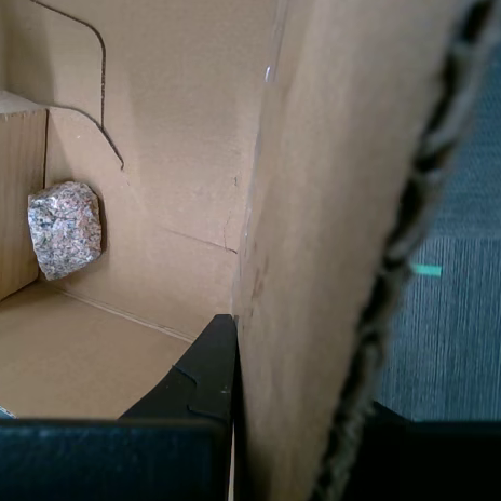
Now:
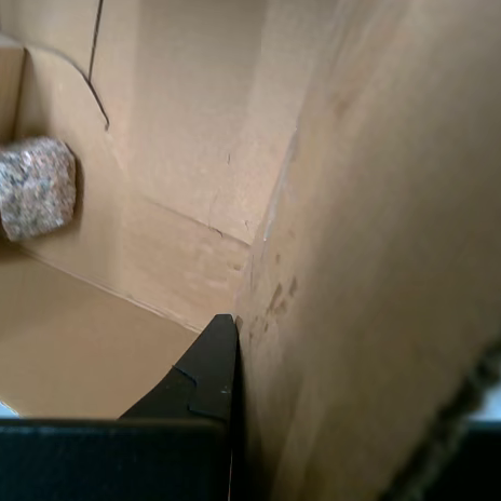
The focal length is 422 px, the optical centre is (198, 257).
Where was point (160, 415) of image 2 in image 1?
on the gripper
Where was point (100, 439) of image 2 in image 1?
on the gripper
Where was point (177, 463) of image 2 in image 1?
on the gripper
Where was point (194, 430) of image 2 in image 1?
on the gripper
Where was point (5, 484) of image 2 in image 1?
on the gripper
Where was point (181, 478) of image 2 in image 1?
on the gripper
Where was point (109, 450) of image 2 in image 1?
on the gripper
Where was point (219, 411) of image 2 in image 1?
on the gripper
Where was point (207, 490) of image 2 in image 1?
on the gripper
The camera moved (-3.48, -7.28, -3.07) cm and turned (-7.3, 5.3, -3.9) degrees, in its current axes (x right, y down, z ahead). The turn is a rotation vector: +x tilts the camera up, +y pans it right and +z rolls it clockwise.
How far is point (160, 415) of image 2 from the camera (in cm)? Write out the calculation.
Match in image 1: it moves with the camera, so can't triangulate
Depth: about 5.8 cm
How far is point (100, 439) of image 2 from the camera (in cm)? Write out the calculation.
Match in image 1: it moves with the camera, so can't triangulate
Depth: about 3.5 cm
